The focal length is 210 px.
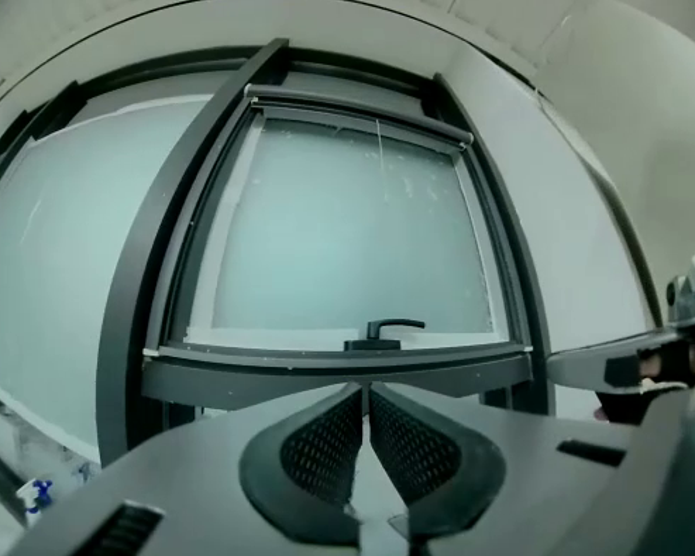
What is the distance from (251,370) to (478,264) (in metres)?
0.648

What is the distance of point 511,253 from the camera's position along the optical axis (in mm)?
505

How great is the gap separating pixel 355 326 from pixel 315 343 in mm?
94

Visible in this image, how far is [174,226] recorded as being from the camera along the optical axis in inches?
14.25

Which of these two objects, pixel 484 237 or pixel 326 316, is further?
pixel 484 237

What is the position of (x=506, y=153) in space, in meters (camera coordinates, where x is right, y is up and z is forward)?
(0.542, 0.442, 0.566)

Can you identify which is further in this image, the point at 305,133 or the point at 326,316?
the point at 305,133

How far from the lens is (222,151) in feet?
1.495

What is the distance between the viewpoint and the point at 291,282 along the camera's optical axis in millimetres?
458

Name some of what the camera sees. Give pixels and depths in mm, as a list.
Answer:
- slim dark bar (358,122): 642 mm

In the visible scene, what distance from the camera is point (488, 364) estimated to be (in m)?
0.400

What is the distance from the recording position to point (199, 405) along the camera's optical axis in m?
0.283

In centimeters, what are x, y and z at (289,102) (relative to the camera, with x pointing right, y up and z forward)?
(-19.3, 56.5, 57.1)

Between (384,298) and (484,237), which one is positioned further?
(484,237)

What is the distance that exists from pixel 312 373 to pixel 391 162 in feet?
2.187

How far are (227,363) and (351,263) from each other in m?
0.330

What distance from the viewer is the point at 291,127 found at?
2.096ft

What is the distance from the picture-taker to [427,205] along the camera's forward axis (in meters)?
0.619
